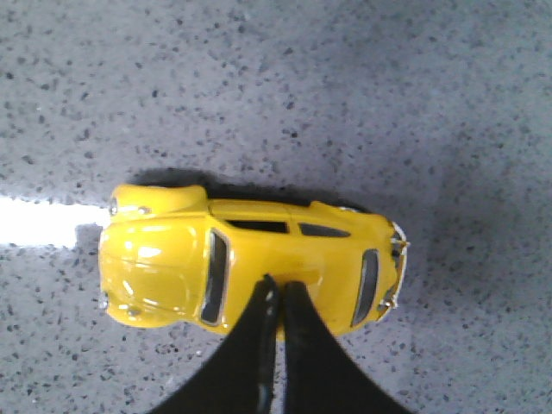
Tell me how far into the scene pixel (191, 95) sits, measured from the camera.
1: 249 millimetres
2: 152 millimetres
2
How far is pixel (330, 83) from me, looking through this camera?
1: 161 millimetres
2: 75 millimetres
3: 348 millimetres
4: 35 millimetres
1
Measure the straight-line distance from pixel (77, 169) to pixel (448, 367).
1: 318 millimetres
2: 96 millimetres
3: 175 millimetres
3
